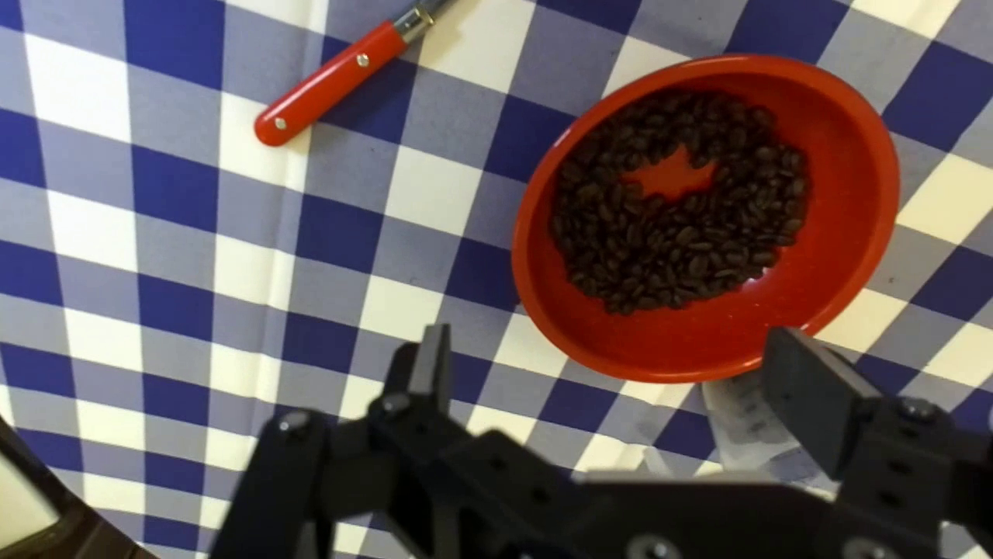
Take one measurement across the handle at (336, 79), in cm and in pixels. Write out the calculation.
Physical size ≈ 8.7 cm
Opposite edges: (258, 138), (399, 33)
Size in pixels = sqrt((399 - 258)^2 + (138 - 33)^2) = 176 px
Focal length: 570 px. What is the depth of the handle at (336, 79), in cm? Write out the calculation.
Depth = focal length * physical size / size in pixels = 570 * 8.7 / 176 = 28.2 cm
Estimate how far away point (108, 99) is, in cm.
27.7
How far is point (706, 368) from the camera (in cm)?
31.5
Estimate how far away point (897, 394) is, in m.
0.387
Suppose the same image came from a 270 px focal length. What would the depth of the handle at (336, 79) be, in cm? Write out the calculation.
Depth = focal length * physical size / size in pixels = 270 * 8.7 / 176 = 13.3 cm
